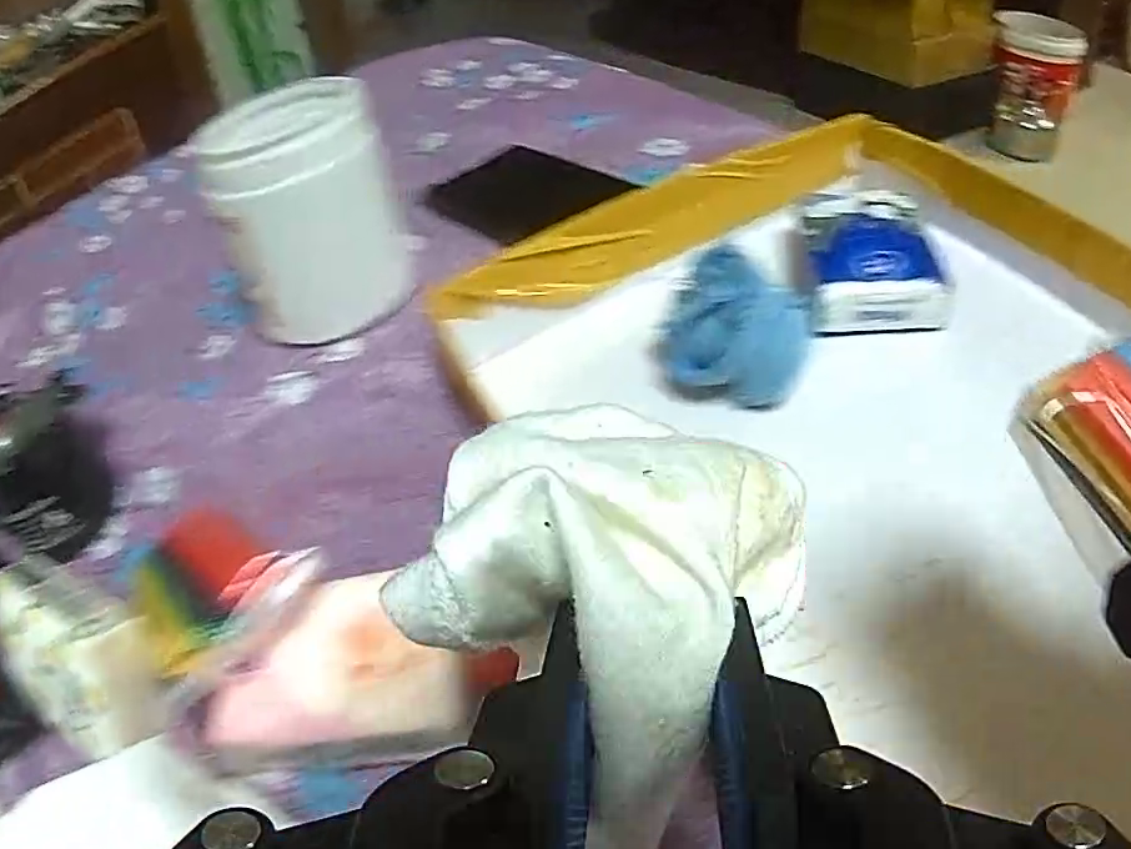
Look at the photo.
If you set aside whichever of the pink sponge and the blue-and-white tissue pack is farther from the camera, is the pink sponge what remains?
yes

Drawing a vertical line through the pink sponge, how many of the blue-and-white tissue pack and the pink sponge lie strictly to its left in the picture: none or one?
none

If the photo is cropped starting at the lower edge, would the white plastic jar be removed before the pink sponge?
no

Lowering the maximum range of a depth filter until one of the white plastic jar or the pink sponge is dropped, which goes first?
the white plastic jar

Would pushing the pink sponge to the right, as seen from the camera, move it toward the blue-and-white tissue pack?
yes

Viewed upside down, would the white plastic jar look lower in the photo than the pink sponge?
yes

